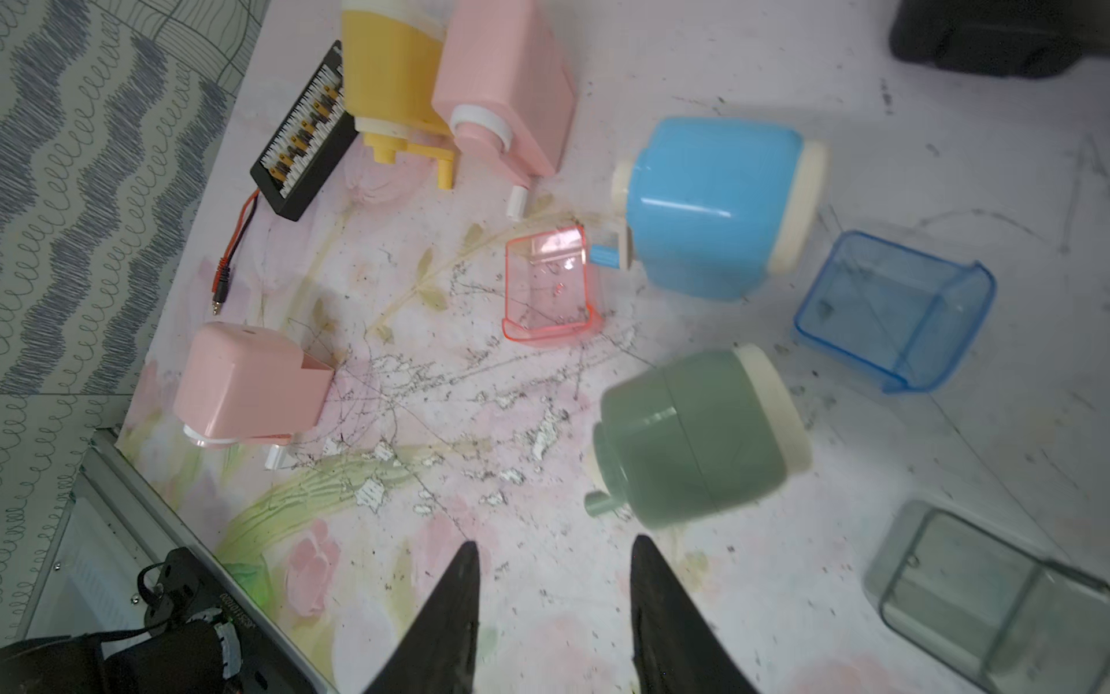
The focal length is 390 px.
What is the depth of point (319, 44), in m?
0.385
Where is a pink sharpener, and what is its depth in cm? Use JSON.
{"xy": [245, 384], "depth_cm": 25.7}
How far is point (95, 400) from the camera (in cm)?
43.3
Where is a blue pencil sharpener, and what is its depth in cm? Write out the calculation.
Pixel: (716, 204)
Opposite edges: (627, 196), (813, 220)
Span in pixels = √((813 - 627)² + (220 - 196)²) = 188 px
True span ≈ 6.8 cm
Depth = focal length × true span / span in pixels = 390 × 6.8 / 188 = 14.1 cm
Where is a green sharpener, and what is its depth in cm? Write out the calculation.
Pixel: (690, 432)
Opposite edges: (596, 465), (795, 407)
Span in pixels = √((795 - 596)² + (465 - 407)²) = 207 px
True span ≈ 7.3 cm
Depth = focal length × true span / span in pixels = 390 × 7.3 / 207 = 13.8 cm
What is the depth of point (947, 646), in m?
0.167
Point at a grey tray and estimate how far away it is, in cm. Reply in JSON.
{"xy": [984, 595], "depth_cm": 16.5}
